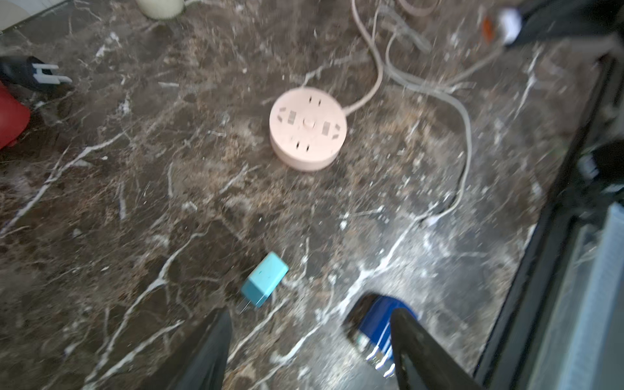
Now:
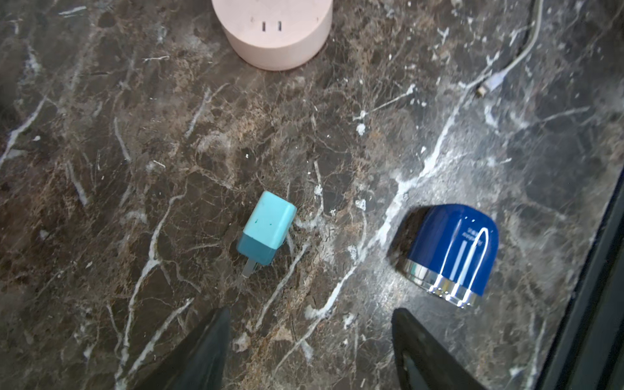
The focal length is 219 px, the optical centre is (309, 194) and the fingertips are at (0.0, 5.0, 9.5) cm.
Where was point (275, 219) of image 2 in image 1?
[273, 274]
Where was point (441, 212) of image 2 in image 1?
[385, 301]
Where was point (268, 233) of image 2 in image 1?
[265, 283]
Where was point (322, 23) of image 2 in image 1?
[333, 154]
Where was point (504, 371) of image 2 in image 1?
out of view
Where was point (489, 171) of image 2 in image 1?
[421, 279]
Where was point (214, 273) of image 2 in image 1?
[207, 304]
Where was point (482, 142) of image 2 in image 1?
[420, 258]
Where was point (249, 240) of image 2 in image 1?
[250, 285]
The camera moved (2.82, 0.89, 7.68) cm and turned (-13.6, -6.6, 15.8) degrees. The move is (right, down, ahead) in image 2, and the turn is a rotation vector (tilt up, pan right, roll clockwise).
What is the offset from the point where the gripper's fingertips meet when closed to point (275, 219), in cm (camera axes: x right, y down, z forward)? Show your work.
In image 1: (273, 274)
Lens distortion: small
Corrected for the turn = (273, 274) rotated by (13.6, 6.6, -15.8) degrees = (314, 222)
Shift in x = 314 - 275 = 39 px
Pixels from centre = 314 - 309 = 5 px
Depth = (focal length × move right - pixels from centre × move ahead) / shift = (219 × 2.82 - 5 × 7.68) / 39 = (617.58 - 38.4) / 39 = 579.18 / 39 = 14.9 cm
Right of the camera = (x - centre x) × depth / focal length = (275 - 309) × 14.9 / 219 = -2.3 cm
Down from the camera = (y - centre y) × depth / focal length = (219 - 194) × 14.9 / 219 = 1.7 cm
Offset = (right, down, depth) - fingertips = (-2.3, 1.7, 14.9) - (0.0, 5.0, 9.5) = (-2.3, -3.3, 5.4) cm
Would closing now pinch that exact spot? no
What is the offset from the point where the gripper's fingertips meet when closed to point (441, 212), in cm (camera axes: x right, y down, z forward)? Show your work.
In image 1: (385, 301)
Lens distortion: small, but non-square pixels can throw off triangulation
Depth by eye ≈ 16.9 cm
Right of the camera = (x - centre x) × depth / focal length = (441 - 309) × 16.9 / 219 = 10.2 cm
Down from the camera = (y - centre y) × depth / focal length = (212 - 194) × 16.9 / 219 = 1.4 cm
Offset = (right, down, depth) - fingertips = (10.2, 1.4, 16.9) - (0.0, 5.0, 9.5) = (10.2, -3.6, 7.4) cm
Would closing now pinch that exact spot? no
